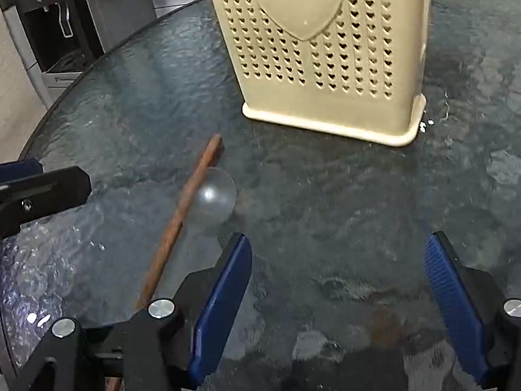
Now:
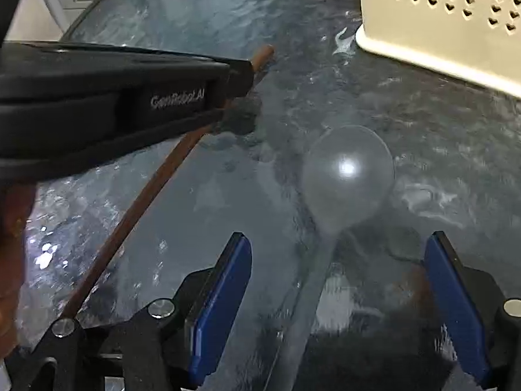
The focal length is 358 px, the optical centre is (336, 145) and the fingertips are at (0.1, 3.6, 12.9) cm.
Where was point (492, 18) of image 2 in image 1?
[318, 81]
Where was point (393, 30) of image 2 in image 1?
[265, 101]
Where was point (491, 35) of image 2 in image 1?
[322, 93]
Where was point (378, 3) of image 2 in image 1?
[248, 83]
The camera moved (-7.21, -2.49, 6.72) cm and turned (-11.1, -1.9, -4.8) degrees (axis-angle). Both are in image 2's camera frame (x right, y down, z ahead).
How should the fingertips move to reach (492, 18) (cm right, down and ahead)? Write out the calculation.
Match in image 1: (318, 81)
Lens distortion: too large to triangulate
Estimated depth ≈ 15.0 cm
Right of the camera ≈ 7.4 cm
Down from the camera ≈ -6.0 cm
From the fingertips = (right, down, depth) - fingertips = (7.4, -6.0, 15.0) - (0.1, 3.6, 12.9) = (7.3, -9.6, 2.1) cm
Is that point where the fingertips would close? no
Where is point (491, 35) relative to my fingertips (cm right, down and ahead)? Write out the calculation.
Match in image 1: (322, 93)
Lens distortion: too large to triangulate
Estimated depth ≈ 15.7 cm
Right of the camera ≈ 7.6 cm
Down from the camera ≈ -5.4 cm
From the fingertips = (right, down, depth) - fingertips = (7.6, -5.4, 15.7) - (0.1, 3.6, 12.9) = (7.5, -9.0, 2.8) cm
Is that point where the fingertips would close? no
